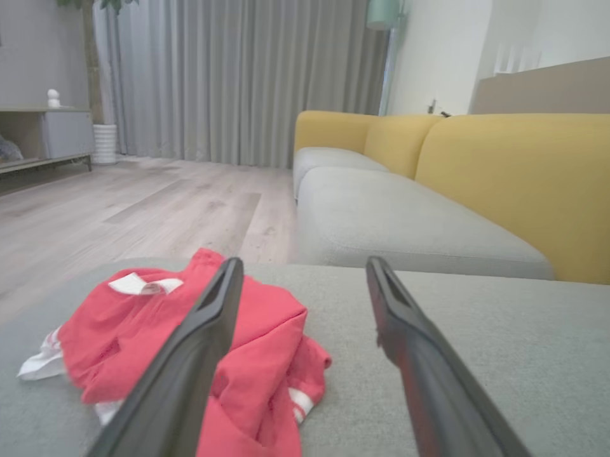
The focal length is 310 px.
**In this picture, how far from the camera is pixel (x=451, y=154) in metres?**
approximately 1.33 metres

**how far is it pixel (x=544, y=55) to pixel (x=485, y=95)
Answer in metres.**
approximately 0.34 metres

**Find the difference in distance from the camera, pixel (x=441, y=72) versus pixel (x=485, y=95). Answer in metres.**
approximately 0.47 metres

